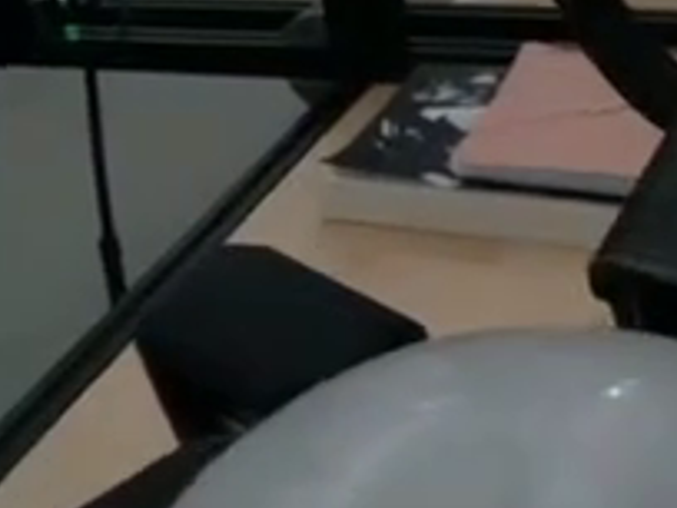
Is the point at 539,121 less than 8 in from the camera? Answer yes or no.

No

Relative to the point at 313,416, how far back does the point at 333,330 sit? [inches]

3.1 in

Pick the nearer of the point at 127,439 and the point at 409,403.

The point at 409,403

Does the point at 340,144 fall at a range of less than 37 in from the camera? Answer yes or no.

Yes

